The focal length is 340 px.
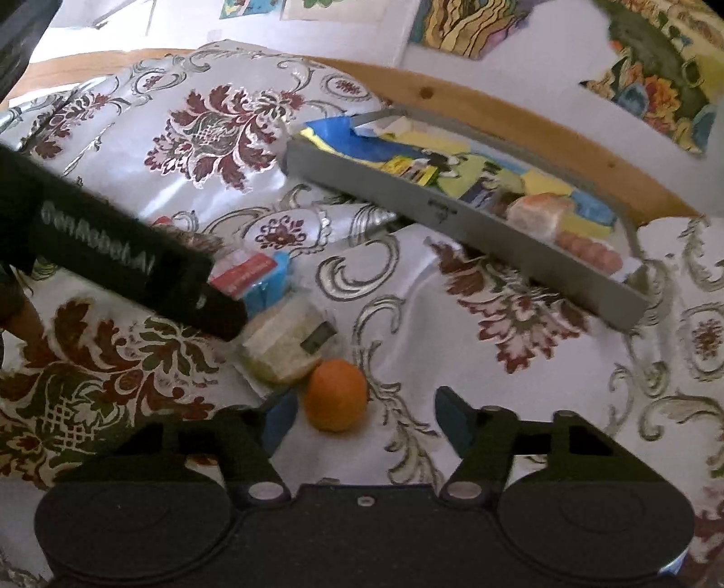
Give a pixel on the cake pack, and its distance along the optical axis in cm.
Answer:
(285,344), 18.1 cm

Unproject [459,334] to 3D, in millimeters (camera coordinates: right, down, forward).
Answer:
(59, 14, 206)

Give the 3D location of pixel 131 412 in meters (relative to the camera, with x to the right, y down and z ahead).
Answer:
(-0.124, 0.053, 0.142)

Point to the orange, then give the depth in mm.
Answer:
(335, 394), 167 mm

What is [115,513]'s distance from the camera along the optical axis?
1.55 inches

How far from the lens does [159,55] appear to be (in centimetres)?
39.0

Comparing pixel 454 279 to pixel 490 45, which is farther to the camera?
pixel 490 45

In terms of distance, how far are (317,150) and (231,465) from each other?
27.8cm

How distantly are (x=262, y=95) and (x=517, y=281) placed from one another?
0.351 m

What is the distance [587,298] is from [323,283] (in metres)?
0.194

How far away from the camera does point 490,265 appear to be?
0.241m

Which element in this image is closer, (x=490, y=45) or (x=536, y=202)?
(x=536, y=202)

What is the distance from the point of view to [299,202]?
0.978 feet

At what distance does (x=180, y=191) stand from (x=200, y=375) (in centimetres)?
19.3

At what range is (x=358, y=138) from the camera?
1.205 ft

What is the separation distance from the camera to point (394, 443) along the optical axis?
16.8 centimetres

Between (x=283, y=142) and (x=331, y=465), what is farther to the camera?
(x=283, y=142)

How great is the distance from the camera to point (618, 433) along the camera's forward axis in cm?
16.9

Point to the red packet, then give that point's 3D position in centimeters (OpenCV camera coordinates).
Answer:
(247, 276), at (-7.2, -2.1, 19.5)

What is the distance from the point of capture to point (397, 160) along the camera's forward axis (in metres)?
0.330
